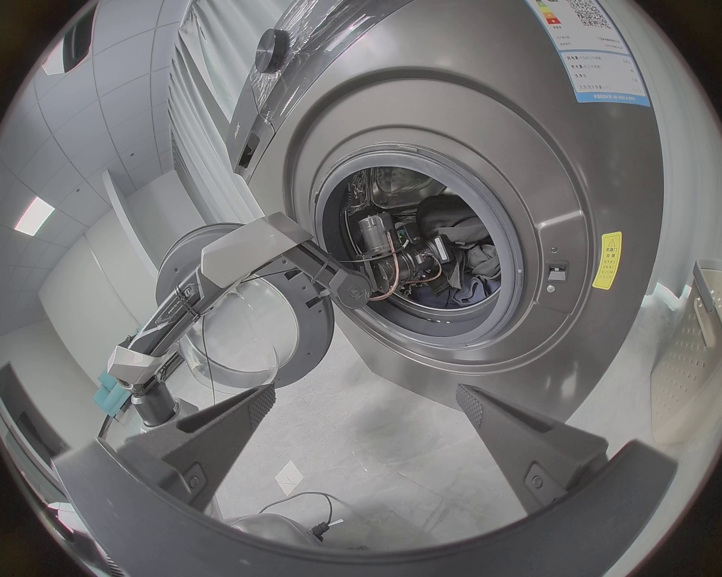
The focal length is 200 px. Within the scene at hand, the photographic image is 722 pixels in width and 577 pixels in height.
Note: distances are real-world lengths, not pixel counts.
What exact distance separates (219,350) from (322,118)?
53.0cm

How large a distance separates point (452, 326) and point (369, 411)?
450mm

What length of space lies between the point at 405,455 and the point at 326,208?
61.0cm

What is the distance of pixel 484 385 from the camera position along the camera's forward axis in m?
0.301

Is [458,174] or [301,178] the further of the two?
[301,178]

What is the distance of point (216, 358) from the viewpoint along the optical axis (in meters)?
0.418

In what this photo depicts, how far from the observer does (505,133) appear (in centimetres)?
9.8

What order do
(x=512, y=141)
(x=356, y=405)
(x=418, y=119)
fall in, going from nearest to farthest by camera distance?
(x=512, y=141) < (x=418, y=119) < (x=356, y=405)

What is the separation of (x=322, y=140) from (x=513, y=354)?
379 mm

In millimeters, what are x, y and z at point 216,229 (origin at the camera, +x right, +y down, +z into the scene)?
(-286, -116, 320)

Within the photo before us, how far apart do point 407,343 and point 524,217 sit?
0.315 m

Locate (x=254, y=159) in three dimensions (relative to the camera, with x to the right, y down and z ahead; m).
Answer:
(-0.195, -0.235, 0.287)

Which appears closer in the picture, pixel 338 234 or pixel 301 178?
pixel 301 178

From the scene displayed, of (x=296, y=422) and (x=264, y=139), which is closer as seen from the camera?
(x=264, y=139)

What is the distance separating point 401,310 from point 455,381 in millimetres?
194

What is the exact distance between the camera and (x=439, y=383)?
40.9cm

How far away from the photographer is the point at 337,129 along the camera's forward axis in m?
0.179

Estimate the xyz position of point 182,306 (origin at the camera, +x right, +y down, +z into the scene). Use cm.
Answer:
(-26.2, 2.7, 22.3)

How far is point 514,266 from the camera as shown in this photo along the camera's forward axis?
158 millimetres

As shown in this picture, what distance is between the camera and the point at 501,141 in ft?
0.343

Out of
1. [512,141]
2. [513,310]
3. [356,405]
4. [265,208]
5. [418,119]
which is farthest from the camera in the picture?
[356,405]

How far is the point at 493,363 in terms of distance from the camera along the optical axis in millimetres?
259

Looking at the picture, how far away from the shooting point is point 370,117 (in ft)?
0.495
